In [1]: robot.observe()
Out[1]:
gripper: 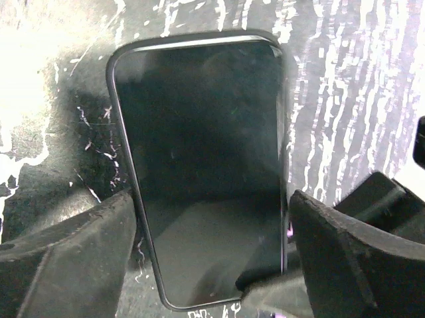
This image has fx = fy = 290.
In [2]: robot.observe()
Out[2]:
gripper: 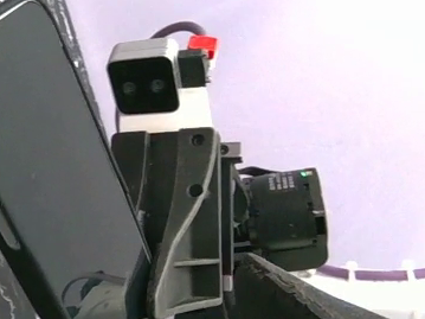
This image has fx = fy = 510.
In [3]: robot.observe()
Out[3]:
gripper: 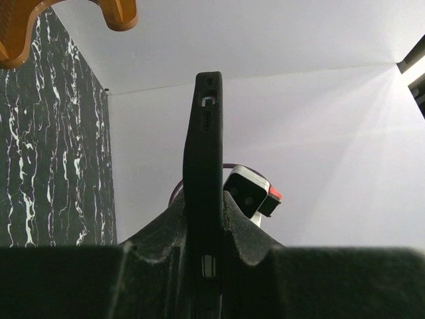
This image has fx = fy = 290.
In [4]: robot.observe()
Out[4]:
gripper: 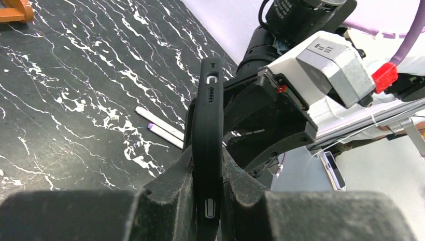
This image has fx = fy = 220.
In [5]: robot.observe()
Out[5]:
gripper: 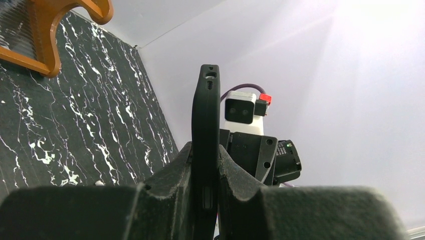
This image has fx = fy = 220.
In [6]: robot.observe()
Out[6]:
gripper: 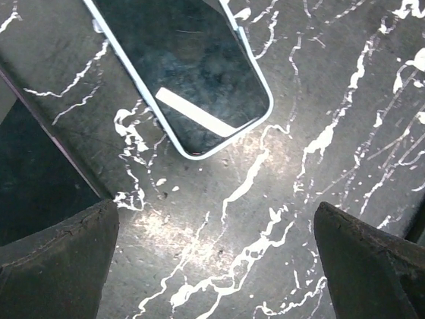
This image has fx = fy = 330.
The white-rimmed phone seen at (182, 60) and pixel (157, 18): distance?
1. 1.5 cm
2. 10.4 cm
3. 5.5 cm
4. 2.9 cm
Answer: 4.
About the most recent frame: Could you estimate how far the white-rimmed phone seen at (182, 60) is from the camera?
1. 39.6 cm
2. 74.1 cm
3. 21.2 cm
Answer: 3.
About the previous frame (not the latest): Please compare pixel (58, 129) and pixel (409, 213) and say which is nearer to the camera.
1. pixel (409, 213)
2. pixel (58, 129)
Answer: 2.
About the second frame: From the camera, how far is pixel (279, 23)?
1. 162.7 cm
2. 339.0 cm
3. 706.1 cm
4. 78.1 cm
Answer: 4.
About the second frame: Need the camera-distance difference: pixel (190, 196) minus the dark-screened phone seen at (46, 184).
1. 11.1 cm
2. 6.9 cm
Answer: 1.
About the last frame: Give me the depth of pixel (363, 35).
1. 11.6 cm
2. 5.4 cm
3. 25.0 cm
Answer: 3.
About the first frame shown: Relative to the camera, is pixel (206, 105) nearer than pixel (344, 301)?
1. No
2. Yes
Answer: 1.
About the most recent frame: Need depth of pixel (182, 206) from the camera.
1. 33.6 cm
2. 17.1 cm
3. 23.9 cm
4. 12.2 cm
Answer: 3.
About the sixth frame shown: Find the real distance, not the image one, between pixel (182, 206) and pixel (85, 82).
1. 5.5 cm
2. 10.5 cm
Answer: 2.
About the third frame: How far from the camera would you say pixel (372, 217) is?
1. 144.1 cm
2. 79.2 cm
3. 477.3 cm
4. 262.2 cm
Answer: 2.
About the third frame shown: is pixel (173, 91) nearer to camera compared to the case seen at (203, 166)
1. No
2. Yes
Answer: 1.
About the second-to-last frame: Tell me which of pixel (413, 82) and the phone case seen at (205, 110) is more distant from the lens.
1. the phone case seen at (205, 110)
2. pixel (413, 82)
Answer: 2.
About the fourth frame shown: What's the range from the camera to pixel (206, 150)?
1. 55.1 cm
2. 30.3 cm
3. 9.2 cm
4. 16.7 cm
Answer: 3.
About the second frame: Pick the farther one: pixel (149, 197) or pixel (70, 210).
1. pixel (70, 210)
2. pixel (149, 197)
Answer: 2.
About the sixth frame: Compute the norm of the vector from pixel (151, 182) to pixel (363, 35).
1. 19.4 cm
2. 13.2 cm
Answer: 1.
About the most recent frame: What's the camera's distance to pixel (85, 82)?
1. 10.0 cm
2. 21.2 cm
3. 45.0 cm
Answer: 2.
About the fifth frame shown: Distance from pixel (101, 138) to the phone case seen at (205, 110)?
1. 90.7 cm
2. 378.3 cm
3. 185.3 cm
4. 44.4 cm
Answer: 4.
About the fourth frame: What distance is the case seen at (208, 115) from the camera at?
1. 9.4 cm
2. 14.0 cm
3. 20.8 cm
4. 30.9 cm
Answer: 1.
